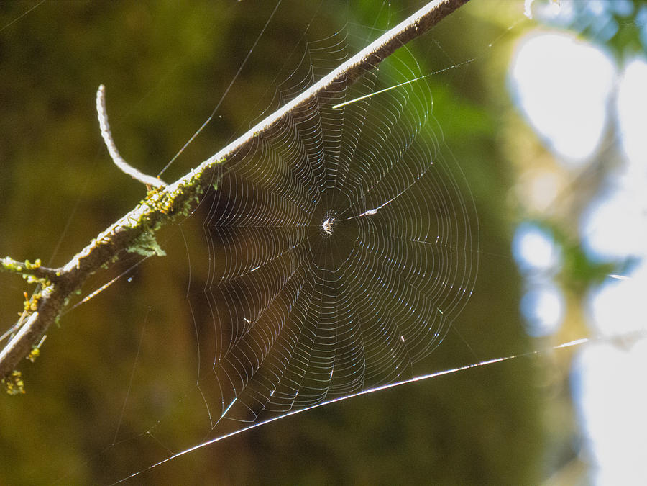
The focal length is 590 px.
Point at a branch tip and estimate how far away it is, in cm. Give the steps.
Pixel: (113, 147)
Endpoints: (96, 90), (157, 188)
Size in pixels = √((157 - 96)² + (188 - 90)²) = 115 px
Real size ≈ 5.2 cm
Depth = focal length × real size / size in pixels = 590 × 5.2 / 115 = 26.7 cm
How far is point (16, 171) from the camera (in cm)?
34.3
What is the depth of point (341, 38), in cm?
37.8
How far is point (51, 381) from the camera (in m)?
0.34
